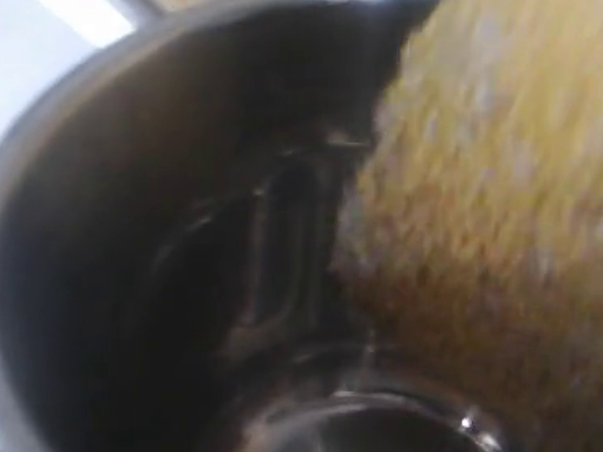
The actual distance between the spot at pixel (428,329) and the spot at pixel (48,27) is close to 81.6 cm.
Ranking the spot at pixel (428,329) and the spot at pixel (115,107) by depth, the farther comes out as the spot at pixel (428,329).
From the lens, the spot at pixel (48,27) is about 85.5 cm away.
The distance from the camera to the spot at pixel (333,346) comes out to 13.4 cm.
